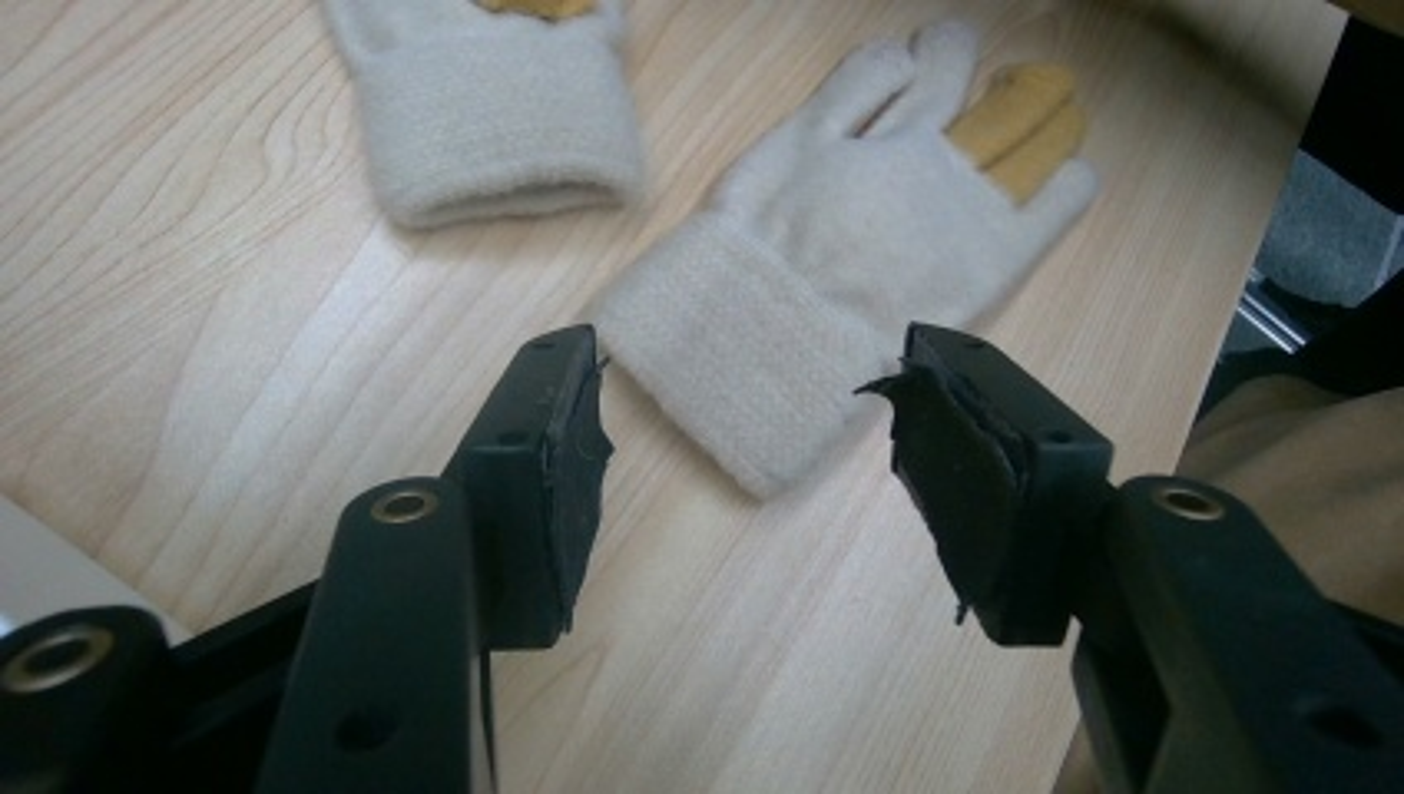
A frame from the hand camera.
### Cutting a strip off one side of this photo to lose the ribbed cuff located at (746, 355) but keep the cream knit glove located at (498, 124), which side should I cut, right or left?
right

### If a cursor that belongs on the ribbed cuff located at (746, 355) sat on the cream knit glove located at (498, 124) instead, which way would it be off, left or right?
left

